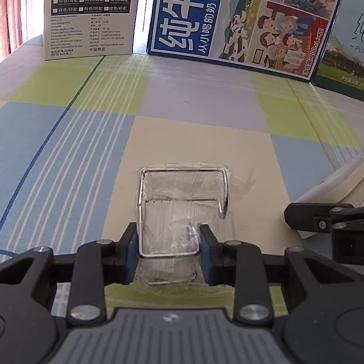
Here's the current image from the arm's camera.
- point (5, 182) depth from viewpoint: 19.6 cm
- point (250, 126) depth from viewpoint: 30.7 cm
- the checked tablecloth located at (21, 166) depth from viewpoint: 21.1 cm
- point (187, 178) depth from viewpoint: 17.0 cm
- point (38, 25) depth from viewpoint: 111.9 cm
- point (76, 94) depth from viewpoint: 29.7 cm
